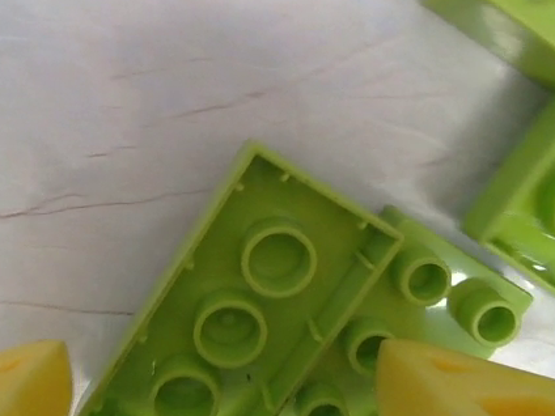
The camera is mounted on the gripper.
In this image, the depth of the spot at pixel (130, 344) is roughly 3.9 inches.
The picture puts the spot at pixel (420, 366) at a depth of 3.2 inches.
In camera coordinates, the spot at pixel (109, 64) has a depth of 3.5 inches.
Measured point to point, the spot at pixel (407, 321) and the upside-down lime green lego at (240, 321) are 1.3 inches apart.
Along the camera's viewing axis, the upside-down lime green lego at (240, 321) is 4.0 inches out.
